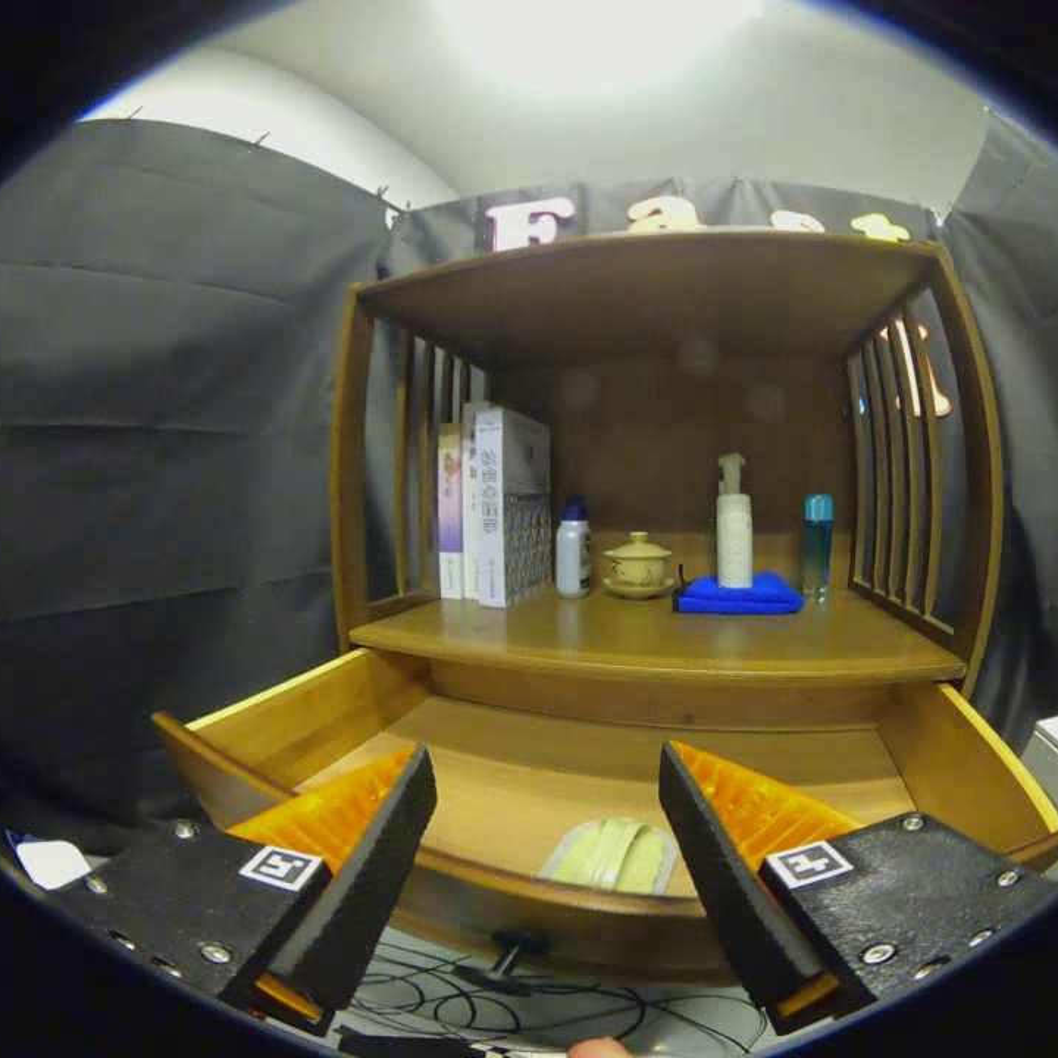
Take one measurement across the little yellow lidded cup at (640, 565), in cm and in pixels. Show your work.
Real size ≈ 8.6 cm
Edges: (600, 565), (672, 565)
Size in pixels = 672 − 600 = 72 px
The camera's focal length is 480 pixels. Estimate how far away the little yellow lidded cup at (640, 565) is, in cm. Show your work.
Distance from the camera = focal length × real size ÷ size in pixels = 480 × 8.6 ÷ 72 = 57.3 cm
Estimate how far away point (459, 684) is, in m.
0.492
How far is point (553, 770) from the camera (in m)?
0.357
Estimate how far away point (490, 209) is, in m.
1.116
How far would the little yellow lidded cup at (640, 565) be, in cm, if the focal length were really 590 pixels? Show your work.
Distance from the camera = focal length × real size ÷ size in pixels = 590 × 8.6 ÷ 72 = 70.5 cm
